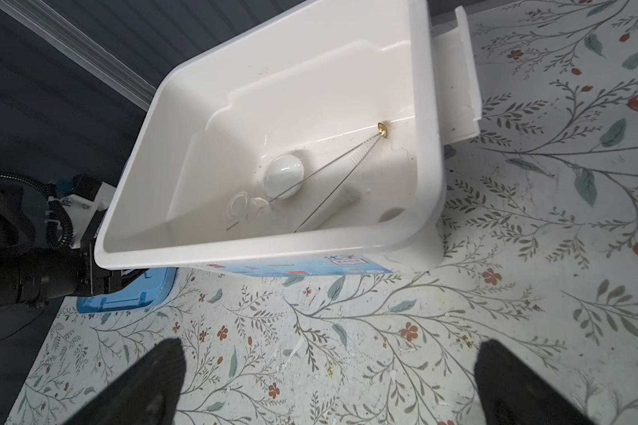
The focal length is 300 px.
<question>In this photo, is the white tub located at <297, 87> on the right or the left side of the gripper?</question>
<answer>left</answer>
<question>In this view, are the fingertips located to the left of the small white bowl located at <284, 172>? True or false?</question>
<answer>false</answer>
